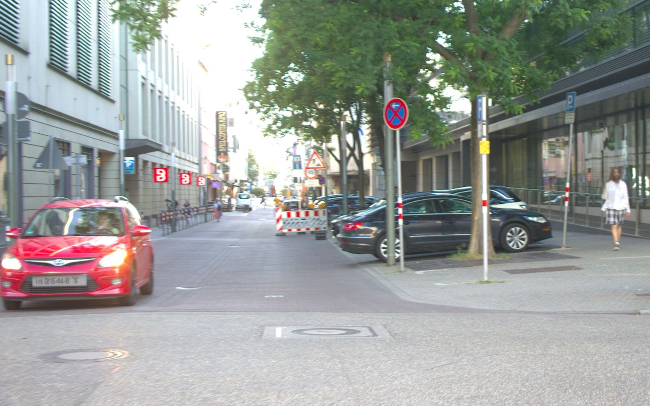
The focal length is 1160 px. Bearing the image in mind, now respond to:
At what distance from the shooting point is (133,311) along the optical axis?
48.0ft

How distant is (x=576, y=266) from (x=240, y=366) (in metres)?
12.0

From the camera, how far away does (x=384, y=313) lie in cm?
1418

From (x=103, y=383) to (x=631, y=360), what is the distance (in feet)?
14.2

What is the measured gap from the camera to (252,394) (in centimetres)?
823

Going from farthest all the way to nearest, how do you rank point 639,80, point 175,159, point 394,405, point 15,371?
point 175,159 > point 639,80 > point 15,371 > point 394,405

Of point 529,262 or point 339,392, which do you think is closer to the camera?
point 339,392

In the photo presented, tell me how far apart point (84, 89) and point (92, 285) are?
86.4ft

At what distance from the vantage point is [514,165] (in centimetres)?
5216

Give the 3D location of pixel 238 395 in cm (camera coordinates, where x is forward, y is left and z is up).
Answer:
(832, 60, -140)

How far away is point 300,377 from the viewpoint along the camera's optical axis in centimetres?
894

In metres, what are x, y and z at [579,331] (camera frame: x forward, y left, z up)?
(12.03, -2.67, -1.37)

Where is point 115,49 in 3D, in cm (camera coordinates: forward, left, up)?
(4834, 865, 618)

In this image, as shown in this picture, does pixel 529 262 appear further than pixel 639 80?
No

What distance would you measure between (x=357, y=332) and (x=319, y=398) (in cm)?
383

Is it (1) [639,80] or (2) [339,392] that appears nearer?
(2) [339,392]

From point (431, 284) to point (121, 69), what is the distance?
33675 millimetres

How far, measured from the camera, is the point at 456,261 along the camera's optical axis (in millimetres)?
22701

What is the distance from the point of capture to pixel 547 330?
1210cm

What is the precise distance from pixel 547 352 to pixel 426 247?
49.0 feet

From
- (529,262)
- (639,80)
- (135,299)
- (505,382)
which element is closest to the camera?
(505,382)

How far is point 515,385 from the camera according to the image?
28.1ft

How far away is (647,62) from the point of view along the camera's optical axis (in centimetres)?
2886
